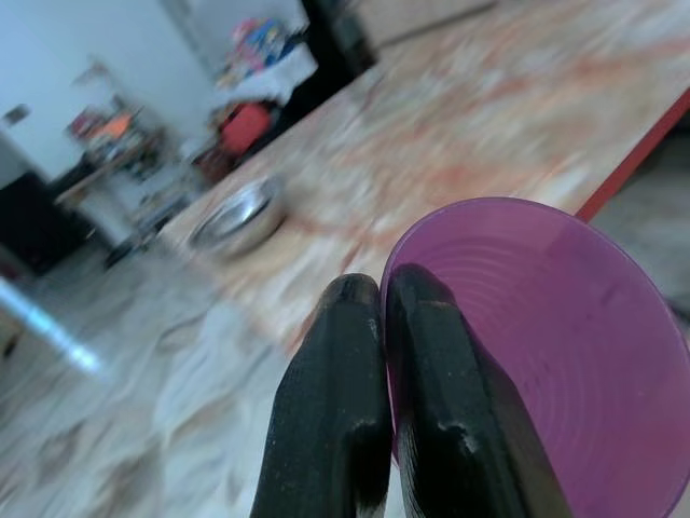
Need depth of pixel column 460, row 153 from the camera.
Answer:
0.483 m, roughly.
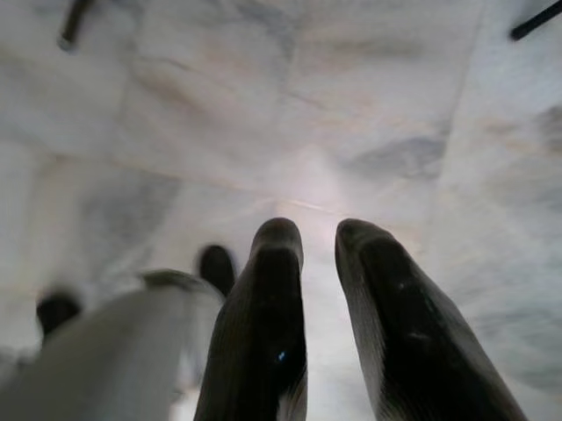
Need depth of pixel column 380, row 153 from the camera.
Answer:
0.647 m, roughly.
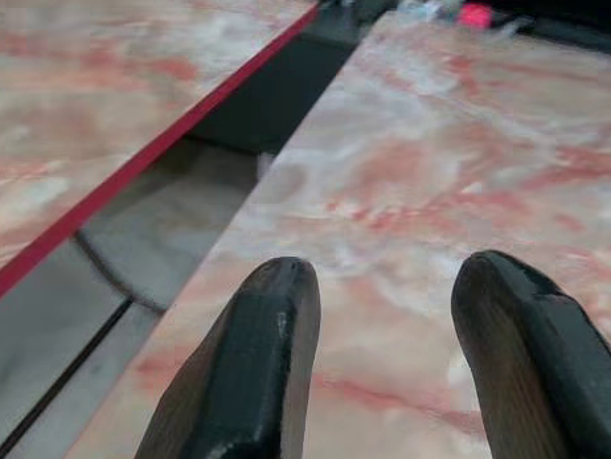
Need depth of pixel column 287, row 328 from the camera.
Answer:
0.070 m, roughly.
